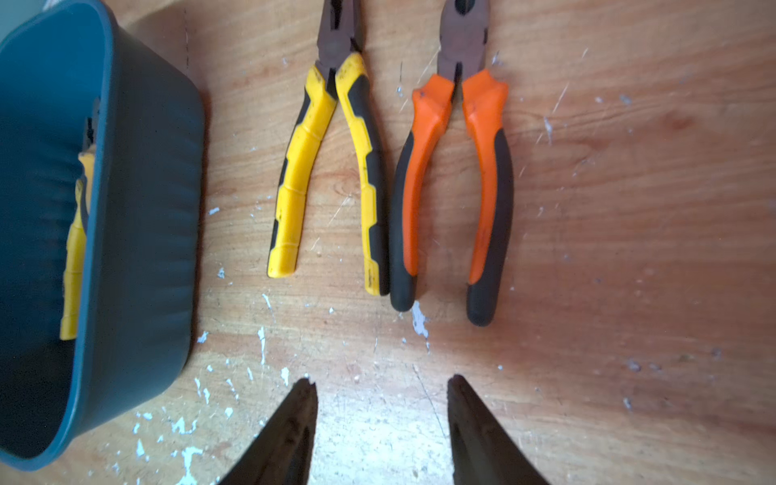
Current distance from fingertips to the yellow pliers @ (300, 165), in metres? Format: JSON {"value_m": 0.122}
